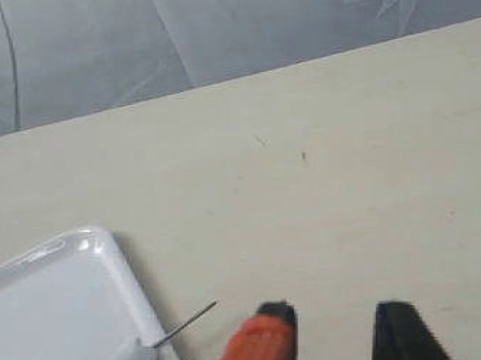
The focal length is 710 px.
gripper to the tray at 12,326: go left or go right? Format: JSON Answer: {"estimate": "left"}
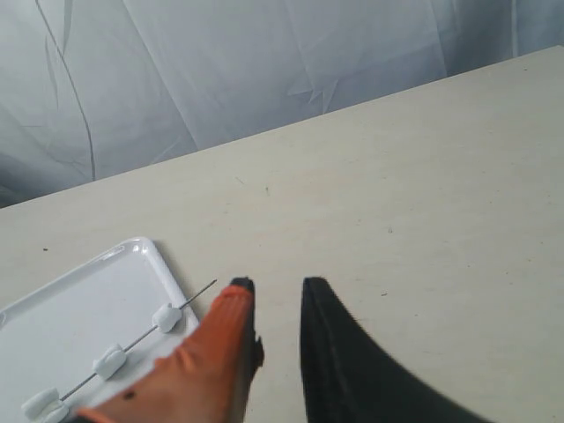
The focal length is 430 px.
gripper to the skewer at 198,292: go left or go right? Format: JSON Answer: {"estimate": "left"}
